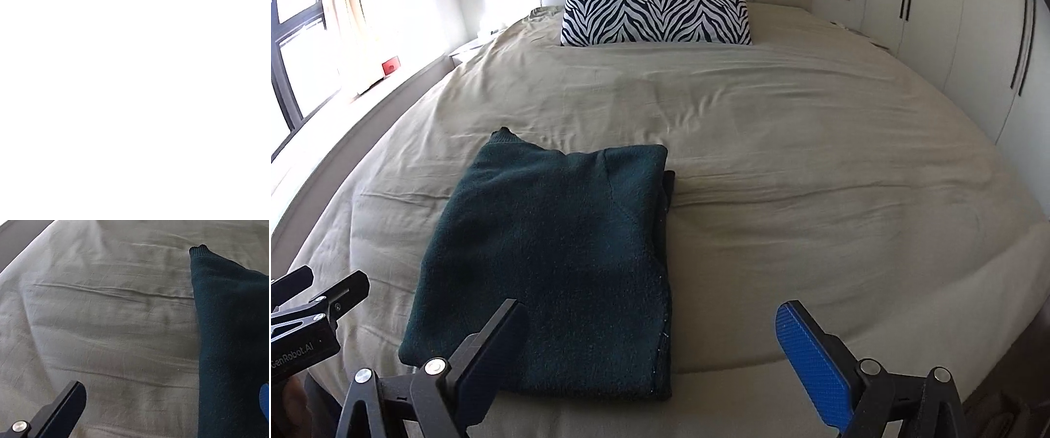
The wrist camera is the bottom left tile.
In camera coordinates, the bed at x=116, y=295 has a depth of 30.7 cm.
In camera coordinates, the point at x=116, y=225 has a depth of 48.4 cm.
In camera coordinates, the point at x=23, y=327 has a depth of 29.4 cm.
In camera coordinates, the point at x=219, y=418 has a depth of 15.3 cm.
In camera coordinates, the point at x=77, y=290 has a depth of 32.9 cm.
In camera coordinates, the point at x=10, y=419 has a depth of 20.1 cm.
